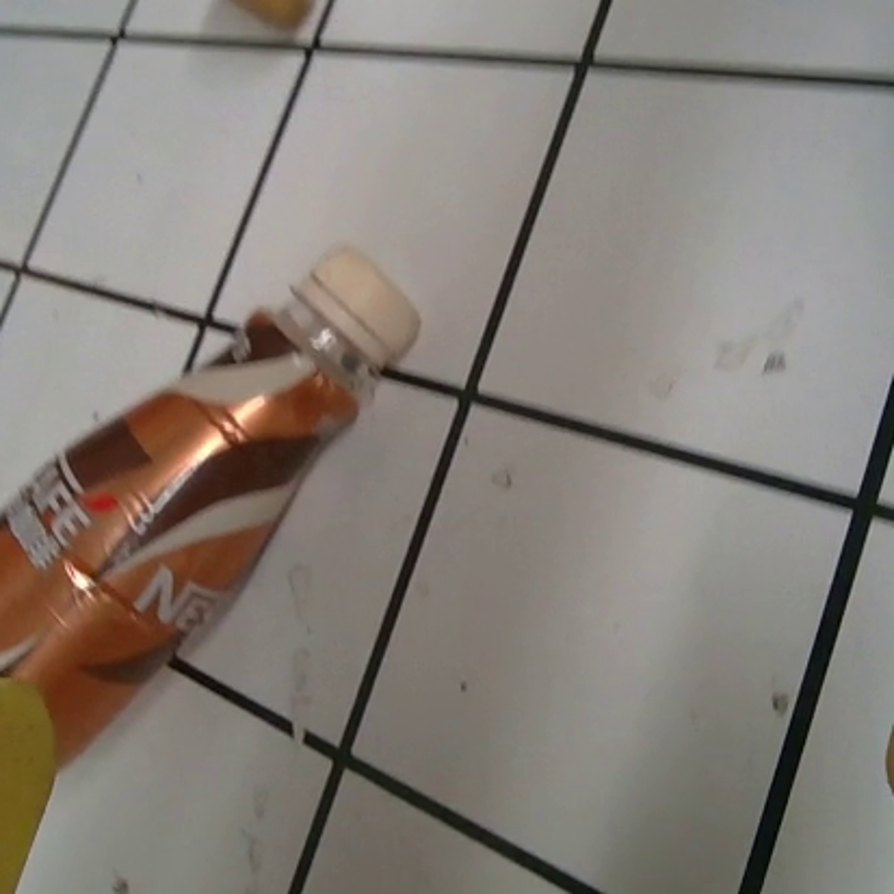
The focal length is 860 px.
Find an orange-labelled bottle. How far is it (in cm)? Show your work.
Pixel: (141, 524)
Edges: (80, 439), (235, 587)
Apparent size = sqrt((235 - 80)**2 + (587 - 439)**2) = 214 px
Physical size ~ 5.4 cm
Distance from the camera = focal length * physical size / apparent size = 860 * 5.4 / 214 = 21.7 cm
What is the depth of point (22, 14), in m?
0.367
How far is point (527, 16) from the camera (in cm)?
25.3
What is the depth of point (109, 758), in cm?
25.2
